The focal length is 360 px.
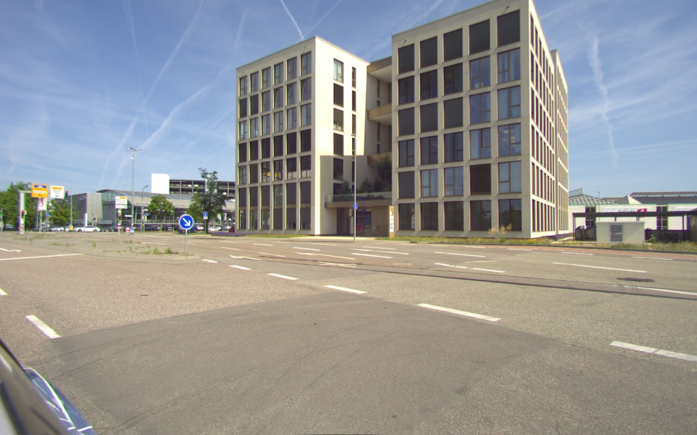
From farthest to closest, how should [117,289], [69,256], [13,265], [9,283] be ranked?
[69,256] > [13,265] > [9,283] > [117,289]

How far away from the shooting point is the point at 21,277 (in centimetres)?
1167

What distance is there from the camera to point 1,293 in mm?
8637

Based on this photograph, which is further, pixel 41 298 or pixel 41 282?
pixel 41 282

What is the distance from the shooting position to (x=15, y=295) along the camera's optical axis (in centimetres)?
831

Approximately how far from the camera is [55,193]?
5148 centimetres

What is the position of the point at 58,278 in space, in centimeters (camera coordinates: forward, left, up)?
(1103, 868, -186)

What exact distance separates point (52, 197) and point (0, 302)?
5552 cm

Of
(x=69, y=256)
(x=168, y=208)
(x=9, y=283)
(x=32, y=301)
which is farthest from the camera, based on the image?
(x=168, y=208)

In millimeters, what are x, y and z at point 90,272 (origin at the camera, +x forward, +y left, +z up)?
(12415, 8653, -1885)

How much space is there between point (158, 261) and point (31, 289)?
647 centimetres

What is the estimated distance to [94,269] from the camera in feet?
43.7

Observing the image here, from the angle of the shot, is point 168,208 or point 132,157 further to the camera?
point 168,208

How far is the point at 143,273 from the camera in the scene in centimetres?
1219

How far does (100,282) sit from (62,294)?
5.79ft

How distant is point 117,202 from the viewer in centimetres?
5765

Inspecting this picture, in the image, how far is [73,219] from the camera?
7544 centimetres

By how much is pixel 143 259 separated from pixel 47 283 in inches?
233

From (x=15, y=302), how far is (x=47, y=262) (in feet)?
37.6

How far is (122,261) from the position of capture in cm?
1623

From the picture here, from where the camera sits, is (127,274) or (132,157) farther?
(132,157)

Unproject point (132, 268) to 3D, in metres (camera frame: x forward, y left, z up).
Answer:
(13.52, 7.85, -1.90)

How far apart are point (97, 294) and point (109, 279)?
2.48m
